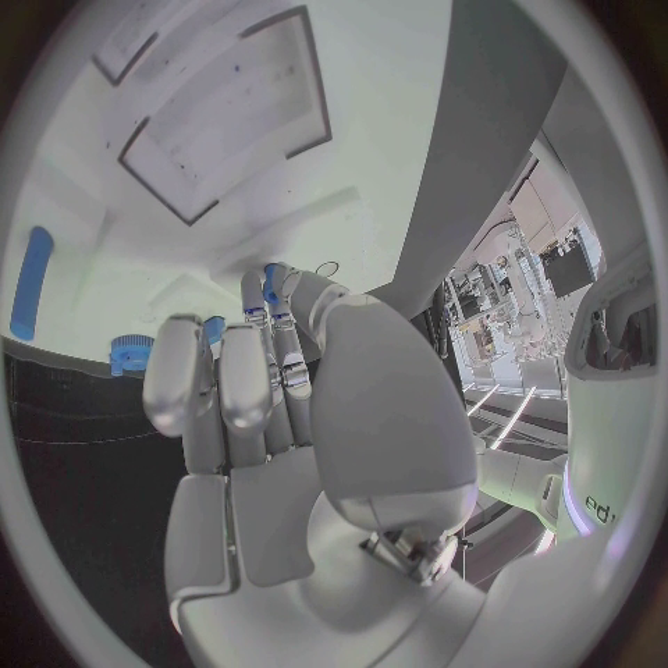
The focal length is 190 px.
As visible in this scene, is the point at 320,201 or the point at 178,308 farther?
the point at 178,308

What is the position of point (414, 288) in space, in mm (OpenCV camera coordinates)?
(163, -67, 324)

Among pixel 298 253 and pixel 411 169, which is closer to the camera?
pixel 411 169

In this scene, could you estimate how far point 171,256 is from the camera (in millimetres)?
91

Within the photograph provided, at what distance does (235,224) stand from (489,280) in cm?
377.7

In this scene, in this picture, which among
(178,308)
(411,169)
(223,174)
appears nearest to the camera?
(223,174)

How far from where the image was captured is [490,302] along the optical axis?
2524 millimetres

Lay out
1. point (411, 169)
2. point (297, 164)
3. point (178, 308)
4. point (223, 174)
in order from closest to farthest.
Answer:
point (223, 174) → point (297, 164) → point (411, 169) → point (178, 308)

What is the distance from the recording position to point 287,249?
0.129 metres

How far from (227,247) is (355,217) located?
0.090 meters

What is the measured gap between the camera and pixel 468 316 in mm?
2561

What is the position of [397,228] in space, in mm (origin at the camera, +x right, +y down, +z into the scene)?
(64, -76, 153)

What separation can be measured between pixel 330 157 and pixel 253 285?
3.29 inches

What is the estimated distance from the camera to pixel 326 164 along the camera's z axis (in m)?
0.084

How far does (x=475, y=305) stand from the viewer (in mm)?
2584

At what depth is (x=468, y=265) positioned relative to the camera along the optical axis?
233.9 centimetres

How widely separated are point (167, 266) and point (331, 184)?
0.115 metres

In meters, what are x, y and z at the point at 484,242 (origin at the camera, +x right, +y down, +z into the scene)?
(1.920, -0.882, 1.691)

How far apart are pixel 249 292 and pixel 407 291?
0.291 meters

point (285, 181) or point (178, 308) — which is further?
point (178, 308)

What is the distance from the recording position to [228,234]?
9.9 cm

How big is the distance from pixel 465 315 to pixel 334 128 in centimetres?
338.6

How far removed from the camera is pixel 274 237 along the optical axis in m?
0.115
